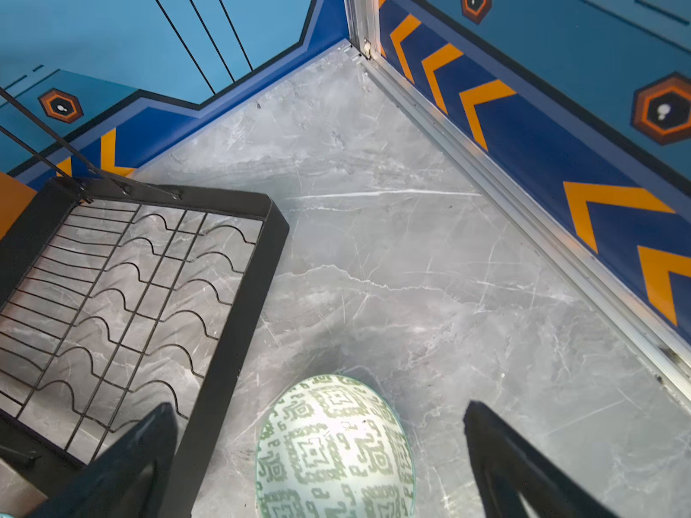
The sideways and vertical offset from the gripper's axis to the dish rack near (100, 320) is 29 cm to the left and 16 cm down.
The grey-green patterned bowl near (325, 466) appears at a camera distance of 23 cm.
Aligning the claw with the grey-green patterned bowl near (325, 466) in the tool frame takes 0 cm to the right and 16 cm down.
